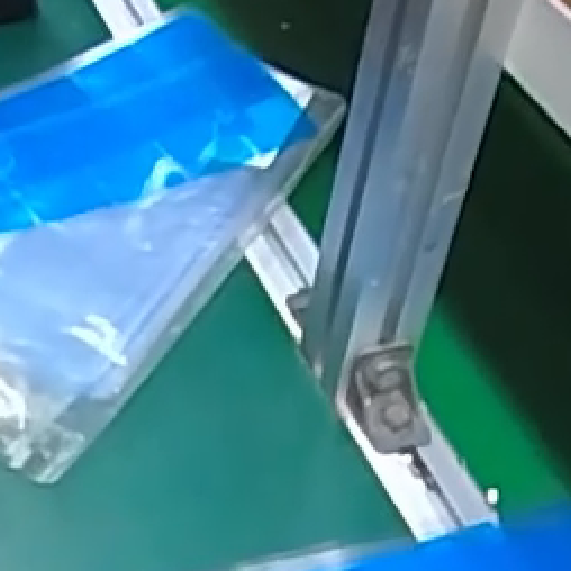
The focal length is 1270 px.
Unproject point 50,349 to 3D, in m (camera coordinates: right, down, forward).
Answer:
(-0.106, 0.029, 0.568)

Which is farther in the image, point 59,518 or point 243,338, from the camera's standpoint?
point 243,338

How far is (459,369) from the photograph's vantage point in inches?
29.84

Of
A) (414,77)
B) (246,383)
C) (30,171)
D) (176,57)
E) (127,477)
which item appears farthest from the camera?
(176,57)

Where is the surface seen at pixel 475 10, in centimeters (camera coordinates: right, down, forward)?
(7.1, -10.4, 48.3)

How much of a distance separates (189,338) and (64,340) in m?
0.070

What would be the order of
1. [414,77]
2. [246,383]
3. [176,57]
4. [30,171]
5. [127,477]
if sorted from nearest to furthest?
[414,77], [127,477], [246,383], [30,171], [176,57]

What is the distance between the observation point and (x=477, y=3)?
0.481 meters

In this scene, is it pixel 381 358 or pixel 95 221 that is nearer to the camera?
pixel 381 358

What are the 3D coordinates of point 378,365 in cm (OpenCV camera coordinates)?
(4.2, 3.6, 57.5)

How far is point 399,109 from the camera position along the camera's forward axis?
498 millimetres

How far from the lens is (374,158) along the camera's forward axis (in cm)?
51.6

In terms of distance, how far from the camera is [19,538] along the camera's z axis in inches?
19.95

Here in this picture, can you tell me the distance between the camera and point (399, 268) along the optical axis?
54.9 centimetres

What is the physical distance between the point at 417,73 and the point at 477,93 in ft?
0.107

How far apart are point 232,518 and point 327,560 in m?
0.044

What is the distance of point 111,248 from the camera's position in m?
0.631

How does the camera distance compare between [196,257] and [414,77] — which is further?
[196,257]

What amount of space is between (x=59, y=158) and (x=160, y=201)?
6.6cm

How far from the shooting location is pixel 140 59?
74.6 centimetres

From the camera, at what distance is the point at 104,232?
641mm

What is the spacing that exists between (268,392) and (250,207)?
11.5 centimetres

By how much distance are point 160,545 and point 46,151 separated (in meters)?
0.260
